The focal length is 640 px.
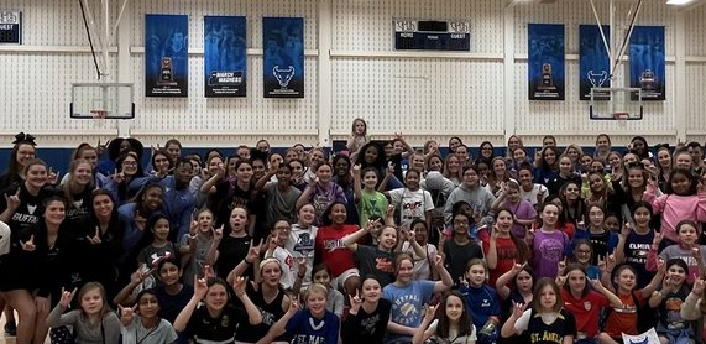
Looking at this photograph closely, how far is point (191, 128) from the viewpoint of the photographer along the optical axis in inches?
769

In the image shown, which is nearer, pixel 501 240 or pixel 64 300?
pixel 64 300

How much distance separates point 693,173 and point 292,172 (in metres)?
4.43

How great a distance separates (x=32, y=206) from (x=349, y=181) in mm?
3201

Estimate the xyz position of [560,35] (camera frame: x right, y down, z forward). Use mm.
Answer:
(6654, -4373, 20326)

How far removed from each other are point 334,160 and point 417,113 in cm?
1277

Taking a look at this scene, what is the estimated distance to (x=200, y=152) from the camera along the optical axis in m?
19.4

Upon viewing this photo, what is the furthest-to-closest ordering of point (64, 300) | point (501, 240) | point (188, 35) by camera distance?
point (188, 35), point (501, 240), point (64, 300)

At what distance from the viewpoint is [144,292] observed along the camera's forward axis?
16.4ft

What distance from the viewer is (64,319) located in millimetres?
5082

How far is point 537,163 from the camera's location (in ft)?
29.7

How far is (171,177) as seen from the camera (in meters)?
7.35

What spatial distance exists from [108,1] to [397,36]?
8.61 meters

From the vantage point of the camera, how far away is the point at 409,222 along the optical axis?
283 inches

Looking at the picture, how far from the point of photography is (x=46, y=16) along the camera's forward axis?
19.4 metres

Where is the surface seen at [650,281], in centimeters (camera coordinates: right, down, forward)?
(281, 103, 599)

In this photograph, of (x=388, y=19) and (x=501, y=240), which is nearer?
(x=501, y=240)

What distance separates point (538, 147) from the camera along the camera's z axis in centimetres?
2013

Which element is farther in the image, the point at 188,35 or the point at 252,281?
the point at 188,35

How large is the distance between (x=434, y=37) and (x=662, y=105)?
7.83 metres

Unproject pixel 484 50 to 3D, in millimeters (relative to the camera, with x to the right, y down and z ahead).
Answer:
(4179, -3875, 20256)

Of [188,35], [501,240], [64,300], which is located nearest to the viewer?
[64,300]

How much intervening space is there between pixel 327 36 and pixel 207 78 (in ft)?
12.7
